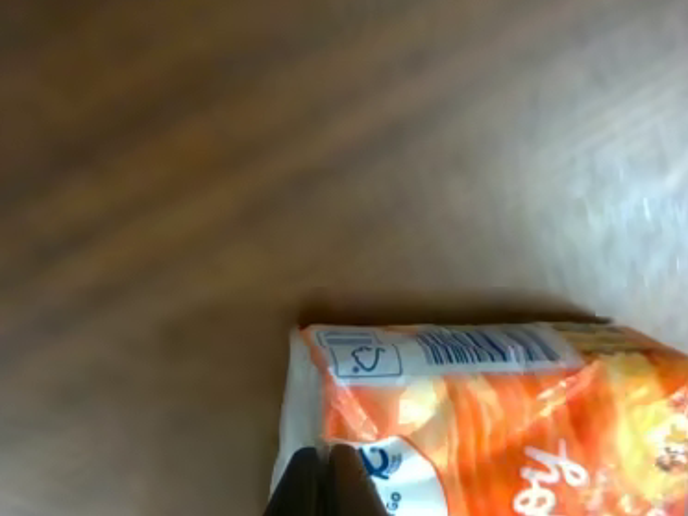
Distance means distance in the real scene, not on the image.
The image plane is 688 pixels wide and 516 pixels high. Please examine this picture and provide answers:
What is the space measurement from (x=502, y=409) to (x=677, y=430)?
34 mm

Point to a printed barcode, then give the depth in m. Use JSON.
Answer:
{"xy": [487, 346], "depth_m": 0.107}

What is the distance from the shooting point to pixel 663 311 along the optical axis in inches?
5.16

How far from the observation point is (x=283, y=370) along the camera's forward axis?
111 mm

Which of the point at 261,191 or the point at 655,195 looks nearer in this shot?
the point at 261,191

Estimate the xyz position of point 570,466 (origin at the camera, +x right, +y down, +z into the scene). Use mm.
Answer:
(39, 36, 103)

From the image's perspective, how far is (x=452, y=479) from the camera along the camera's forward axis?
99mm

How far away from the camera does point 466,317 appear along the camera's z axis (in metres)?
0.118

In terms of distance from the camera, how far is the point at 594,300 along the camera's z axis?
12.5cm

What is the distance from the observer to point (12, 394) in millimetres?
99

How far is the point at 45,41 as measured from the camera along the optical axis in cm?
8.6

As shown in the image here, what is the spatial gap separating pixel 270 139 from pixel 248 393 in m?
0.046

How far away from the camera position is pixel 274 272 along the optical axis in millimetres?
105

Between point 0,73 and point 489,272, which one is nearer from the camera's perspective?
point 0,73

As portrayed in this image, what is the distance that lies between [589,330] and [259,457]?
0.228 ft

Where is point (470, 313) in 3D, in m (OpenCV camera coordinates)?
(0.025, 0.011, 0.118)

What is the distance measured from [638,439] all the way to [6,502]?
0.368 ft
